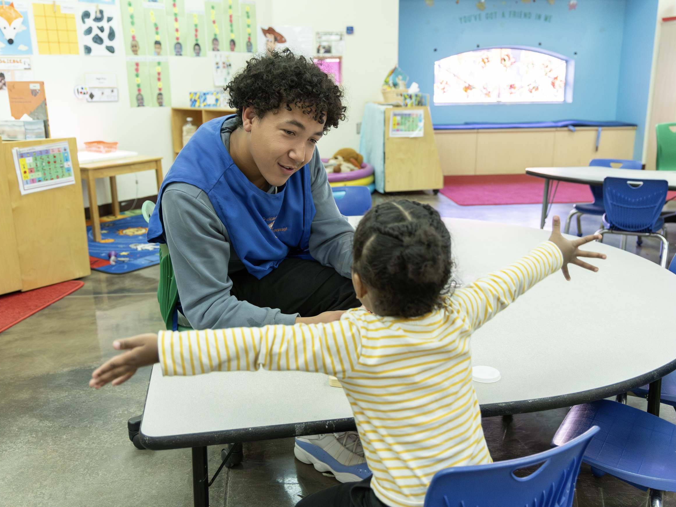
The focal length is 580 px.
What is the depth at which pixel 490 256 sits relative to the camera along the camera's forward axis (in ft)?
6.48

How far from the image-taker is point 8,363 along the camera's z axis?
2.61 meters

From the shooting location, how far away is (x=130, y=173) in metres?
5.43

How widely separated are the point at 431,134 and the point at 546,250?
17.3ft

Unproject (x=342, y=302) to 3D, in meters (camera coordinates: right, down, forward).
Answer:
(0.01, 0.13, 1.61)

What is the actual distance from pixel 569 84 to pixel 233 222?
8.15 metres

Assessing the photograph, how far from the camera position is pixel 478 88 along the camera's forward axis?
836 centimetres

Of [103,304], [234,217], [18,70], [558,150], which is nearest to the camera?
[234,217]

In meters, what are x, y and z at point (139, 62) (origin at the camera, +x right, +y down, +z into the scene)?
(-1.81, -1.74, 5.31)

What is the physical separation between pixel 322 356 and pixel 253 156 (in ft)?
2.25

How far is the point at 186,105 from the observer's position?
577 centimetres

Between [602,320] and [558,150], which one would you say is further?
[558,150]

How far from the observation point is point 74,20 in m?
4.79

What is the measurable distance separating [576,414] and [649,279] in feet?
1.70

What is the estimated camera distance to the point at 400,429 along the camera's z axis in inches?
36.3

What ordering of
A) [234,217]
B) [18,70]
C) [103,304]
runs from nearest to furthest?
1. [234,217]
2. [103,304]
3. [18,70]

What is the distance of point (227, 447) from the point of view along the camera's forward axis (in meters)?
1.88

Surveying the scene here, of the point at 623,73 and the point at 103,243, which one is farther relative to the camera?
the point at 623,73

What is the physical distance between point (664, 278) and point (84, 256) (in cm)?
330

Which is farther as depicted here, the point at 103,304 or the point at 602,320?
the point at 103,304

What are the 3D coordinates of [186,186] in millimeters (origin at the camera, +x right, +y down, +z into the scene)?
(-353, -155, 1353)

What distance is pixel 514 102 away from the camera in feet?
27.3

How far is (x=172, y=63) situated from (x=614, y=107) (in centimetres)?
626
